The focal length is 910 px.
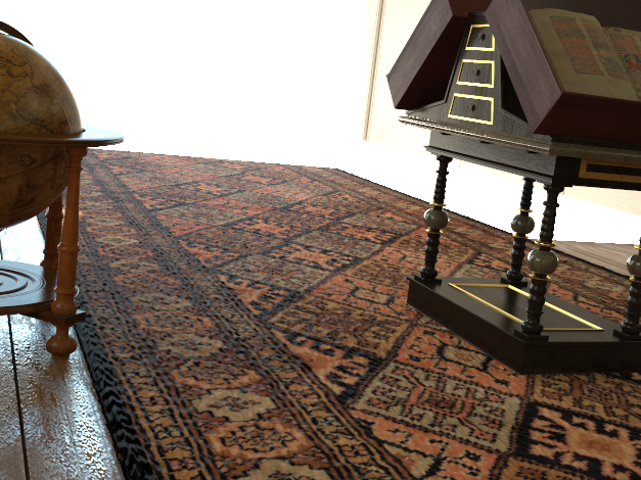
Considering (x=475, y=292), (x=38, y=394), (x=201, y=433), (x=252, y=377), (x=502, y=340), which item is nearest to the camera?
(x=201, y=433)

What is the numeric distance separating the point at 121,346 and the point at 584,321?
98.2 inches

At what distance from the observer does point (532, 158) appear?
4479mm

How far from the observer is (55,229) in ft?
15.5

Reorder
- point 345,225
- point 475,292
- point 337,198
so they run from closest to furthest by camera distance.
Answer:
point 475,292, point 345,225, point 337,198

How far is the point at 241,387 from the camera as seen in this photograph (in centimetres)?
390

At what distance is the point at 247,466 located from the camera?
3.14m

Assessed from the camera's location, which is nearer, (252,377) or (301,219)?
(252,377)

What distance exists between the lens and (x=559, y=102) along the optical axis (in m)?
3.95

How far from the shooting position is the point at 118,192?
8.85m

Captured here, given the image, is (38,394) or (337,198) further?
(337,198)

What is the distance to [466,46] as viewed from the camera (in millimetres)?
4893

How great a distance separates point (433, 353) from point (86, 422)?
192 cm

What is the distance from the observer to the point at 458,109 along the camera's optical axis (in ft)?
16.2

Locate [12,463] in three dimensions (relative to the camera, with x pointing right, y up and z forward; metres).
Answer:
(-1.00, -0.73, 3.04)

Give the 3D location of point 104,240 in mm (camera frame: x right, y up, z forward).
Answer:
(-1533, -2, 6557)

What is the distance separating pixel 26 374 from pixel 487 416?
1.94m

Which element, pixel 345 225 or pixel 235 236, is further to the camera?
pixel 345 225

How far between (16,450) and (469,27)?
124 inches

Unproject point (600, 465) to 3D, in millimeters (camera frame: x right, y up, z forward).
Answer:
(1078, -867, 3461)

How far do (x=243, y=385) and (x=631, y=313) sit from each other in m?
2.14

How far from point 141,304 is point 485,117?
2.10 meters

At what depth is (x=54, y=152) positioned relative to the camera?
398 centimetres
